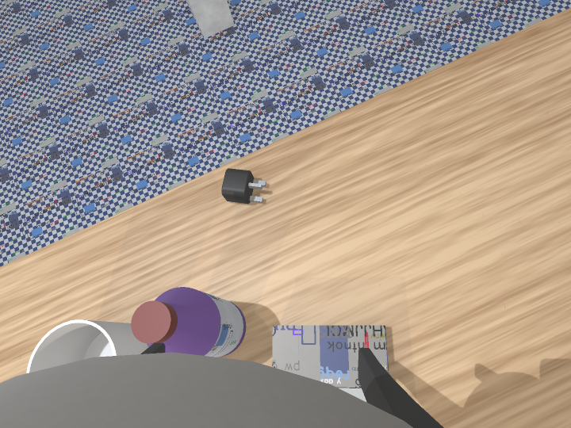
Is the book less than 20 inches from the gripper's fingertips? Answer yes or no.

yes

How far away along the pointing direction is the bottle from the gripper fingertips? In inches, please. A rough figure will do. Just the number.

7

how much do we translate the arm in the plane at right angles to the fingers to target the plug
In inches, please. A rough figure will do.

left 2, up 3

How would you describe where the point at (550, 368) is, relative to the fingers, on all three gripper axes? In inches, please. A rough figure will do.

right 11, down 4, forward 10

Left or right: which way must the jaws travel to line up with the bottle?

left

